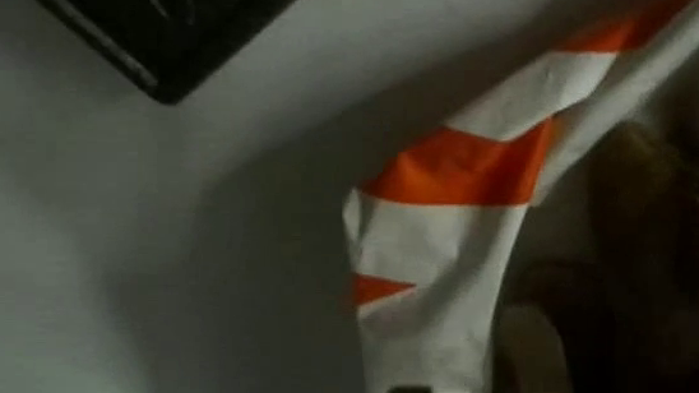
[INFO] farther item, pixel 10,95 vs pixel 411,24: pixel 10,95
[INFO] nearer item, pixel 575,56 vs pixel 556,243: pixel 575,56
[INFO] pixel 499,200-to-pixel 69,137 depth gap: 11 centimetres
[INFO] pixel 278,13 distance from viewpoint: 25 centimetres
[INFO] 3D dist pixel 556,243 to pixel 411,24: 8 centimetres
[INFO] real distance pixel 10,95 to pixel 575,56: 21 centimetres
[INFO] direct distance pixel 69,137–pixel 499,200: 17 centimetres
